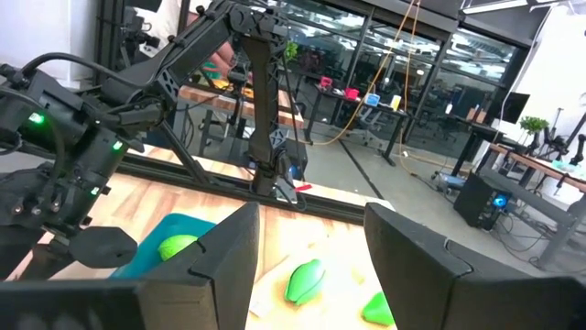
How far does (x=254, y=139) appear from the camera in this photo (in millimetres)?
642

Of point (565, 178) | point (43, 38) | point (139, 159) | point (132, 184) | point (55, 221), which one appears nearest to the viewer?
point (55, 221)

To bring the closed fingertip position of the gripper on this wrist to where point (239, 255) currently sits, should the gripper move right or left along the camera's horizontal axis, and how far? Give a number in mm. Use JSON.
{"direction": "left", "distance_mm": 24}

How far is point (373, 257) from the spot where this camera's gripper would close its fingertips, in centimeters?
2.3

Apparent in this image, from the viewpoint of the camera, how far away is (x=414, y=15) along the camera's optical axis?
4.182 meters

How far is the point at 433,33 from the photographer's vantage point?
4277 mm

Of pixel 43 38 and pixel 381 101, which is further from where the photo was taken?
pixel 381 101

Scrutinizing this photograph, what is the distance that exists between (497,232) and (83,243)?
381.6 cm

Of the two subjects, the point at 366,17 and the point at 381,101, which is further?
the point at 381,101

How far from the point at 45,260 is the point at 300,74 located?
14.301 feet

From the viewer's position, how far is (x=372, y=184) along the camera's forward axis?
3.435 m

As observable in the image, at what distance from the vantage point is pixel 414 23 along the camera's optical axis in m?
4.179

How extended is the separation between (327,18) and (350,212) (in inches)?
160.02

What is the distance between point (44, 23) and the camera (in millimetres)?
3369

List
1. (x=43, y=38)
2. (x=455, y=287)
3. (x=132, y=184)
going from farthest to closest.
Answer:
(x=43, y=38) → (x=132, y=184) → (x=455, y=287)

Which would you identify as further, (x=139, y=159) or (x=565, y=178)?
(x=565, y=178)

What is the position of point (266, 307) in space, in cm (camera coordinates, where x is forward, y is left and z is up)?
(41.7, 3.5, -20.1)

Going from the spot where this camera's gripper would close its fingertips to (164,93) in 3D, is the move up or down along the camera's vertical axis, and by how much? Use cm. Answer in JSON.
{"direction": "up", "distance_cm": 10.6}

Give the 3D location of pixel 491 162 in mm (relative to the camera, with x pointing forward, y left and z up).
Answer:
(3541, -2384, 14)

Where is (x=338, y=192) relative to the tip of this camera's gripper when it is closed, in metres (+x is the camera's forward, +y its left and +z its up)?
(0.753, -0.123, -0.065)

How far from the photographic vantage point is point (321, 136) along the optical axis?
185.44 inches

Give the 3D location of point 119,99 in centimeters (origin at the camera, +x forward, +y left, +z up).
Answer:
(34.3, 19.9, 7.4)

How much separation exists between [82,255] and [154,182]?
0.370 m

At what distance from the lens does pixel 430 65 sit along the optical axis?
4.417 metres

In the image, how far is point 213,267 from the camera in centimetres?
6.1

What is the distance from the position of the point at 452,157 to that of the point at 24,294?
5624 mm

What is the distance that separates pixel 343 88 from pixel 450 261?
4571 millimetres
